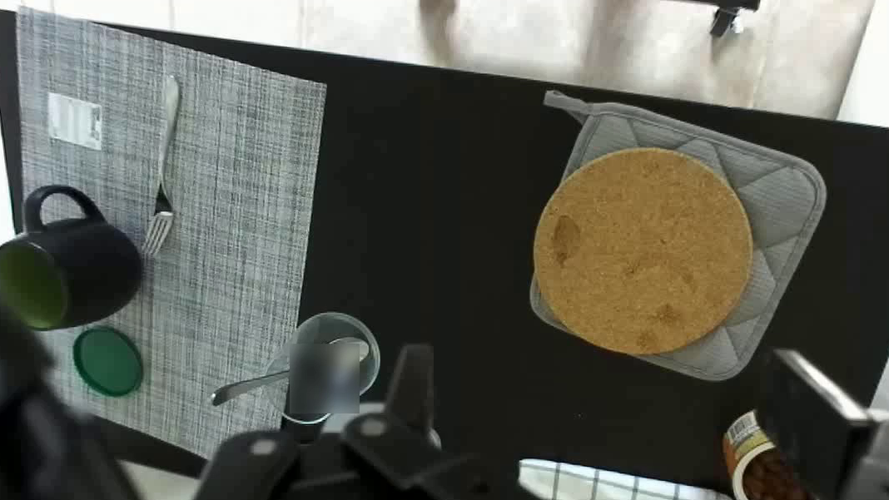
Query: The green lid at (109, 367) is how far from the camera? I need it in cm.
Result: 70.4 cm
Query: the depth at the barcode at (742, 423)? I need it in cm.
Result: 54.9 cm
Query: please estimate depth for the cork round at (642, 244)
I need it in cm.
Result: 51.8 cm
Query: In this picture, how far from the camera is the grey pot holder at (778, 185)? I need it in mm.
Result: 488 mm
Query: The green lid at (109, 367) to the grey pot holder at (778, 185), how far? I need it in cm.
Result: 71.8 cm
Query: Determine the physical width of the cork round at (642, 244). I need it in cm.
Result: 18.0 cm
